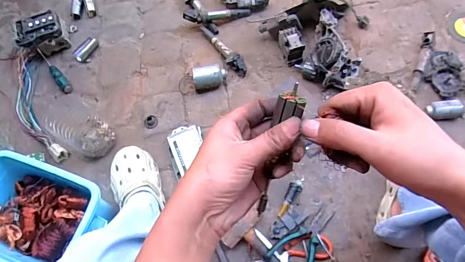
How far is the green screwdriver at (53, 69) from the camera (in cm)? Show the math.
Opposite edges: (37, 47), (70, 93)
Real span parallel to the image plane ≈ 15.8 cm
Span in the image = √((70 − 37)² + (93 − 47)²) = 57 px
Focal length ≈ 340 px
Distance from the camera = focal length × real span ÷ span in the image = 340 × 15.8 ÷ 57 = 94.2 cm
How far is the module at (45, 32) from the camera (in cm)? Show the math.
Opposite edges: (15, 43), (65, 26)
Real span parallel to the image plane ≈ 14.9 cm
Span in the image = √((65 − 15)² + (43 − 26)²) = 53 px
Distance from the camera = focal length × real span ÷ span in the image = 340 × 14.9 ÷ 53 = 95.6 cm
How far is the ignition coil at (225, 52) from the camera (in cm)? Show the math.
Opposite edges: (200, 27), (247, 70)
Real span parallel to the image plane ≈ 17.5 cm
Span in the image = √((247 − 200)² + (70 − 27)²) = 64 px
Distance from the camera = focal length × real span ÷ span in the image = 340 × 17.5 ÷ 64 = 93.0 cm
